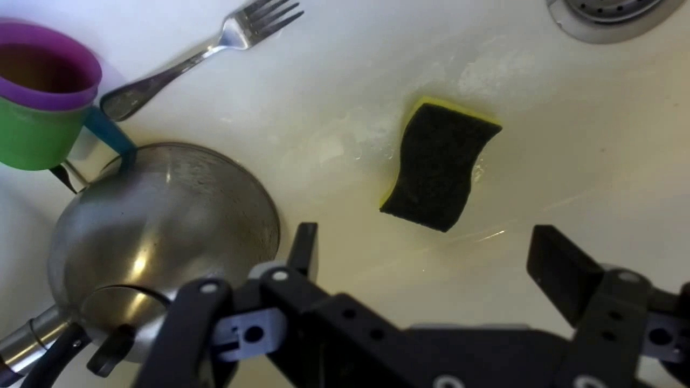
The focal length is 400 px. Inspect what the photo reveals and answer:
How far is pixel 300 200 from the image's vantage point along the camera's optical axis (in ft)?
1.302

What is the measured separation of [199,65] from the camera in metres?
0.327

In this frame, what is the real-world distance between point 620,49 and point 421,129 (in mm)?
161

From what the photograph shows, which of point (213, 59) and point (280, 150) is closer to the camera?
point (213, 59)

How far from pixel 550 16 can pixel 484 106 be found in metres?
0.079

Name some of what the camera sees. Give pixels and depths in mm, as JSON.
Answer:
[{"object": "purple-green cup", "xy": [43, 129], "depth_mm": 295}, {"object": "steel kettle", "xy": [167, 210], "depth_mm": 309}, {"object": "fork", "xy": [237, 32], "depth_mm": 309}]

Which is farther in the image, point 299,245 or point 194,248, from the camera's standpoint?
point 194,248

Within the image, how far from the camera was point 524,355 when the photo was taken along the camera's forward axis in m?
0.087

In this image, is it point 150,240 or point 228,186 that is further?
point 228,186

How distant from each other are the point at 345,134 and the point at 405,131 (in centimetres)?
5.4

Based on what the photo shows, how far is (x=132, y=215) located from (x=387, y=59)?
23.3cm

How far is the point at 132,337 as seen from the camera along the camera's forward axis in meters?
0.289

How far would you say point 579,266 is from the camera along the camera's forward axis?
0.415ft

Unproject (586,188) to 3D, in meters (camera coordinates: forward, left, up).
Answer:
(0.370, -0.222, 0.006)

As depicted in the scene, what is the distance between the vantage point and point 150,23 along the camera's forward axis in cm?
31.0

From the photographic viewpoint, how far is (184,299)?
103mm

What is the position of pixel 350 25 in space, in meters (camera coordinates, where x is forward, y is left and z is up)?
(0.304, -0.002, 0.131)

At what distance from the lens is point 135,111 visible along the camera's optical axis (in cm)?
35.2
